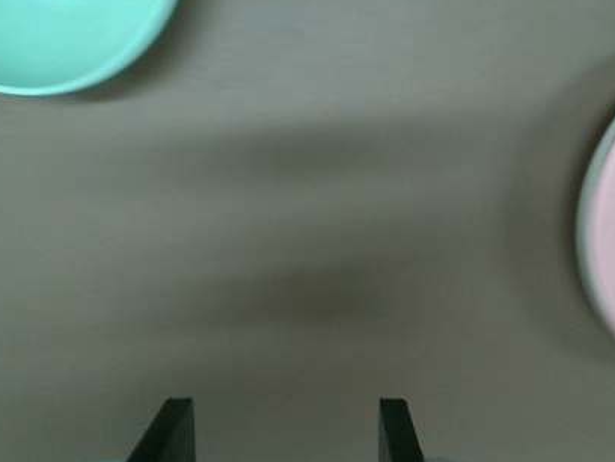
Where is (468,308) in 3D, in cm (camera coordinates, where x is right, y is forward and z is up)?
(9.5, 34.3, -4.5)

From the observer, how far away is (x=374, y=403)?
14.08 inches

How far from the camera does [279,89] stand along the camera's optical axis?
0.307 m

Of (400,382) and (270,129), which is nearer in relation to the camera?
(270,129)

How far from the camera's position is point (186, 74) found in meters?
0.303

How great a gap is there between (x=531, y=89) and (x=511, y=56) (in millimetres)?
21

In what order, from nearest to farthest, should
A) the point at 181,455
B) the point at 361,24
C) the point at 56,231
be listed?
the point at 181,455, the point at 361,24, the point at 56,231

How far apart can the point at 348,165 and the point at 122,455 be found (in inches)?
8.72

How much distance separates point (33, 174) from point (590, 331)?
333 mm

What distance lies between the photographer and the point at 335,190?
322 mm

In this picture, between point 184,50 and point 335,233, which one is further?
point 335,233

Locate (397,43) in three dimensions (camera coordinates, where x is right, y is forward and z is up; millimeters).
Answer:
(47, 303, 99)

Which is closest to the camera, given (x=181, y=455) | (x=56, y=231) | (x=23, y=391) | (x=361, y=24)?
(x=181, y=455)

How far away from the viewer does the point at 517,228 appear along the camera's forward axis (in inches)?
13.07

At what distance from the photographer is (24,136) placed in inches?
12.18

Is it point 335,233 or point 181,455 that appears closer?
point 181,455

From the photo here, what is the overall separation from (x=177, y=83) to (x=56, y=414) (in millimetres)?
207

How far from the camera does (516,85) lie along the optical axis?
1.019 feet

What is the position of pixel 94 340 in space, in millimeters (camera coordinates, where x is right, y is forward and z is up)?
(-122, 340, -62)

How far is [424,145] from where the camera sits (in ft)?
1.041

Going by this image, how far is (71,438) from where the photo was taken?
0.356 meters

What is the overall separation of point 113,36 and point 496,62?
0.644ft

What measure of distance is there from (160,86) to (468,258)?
0.195m
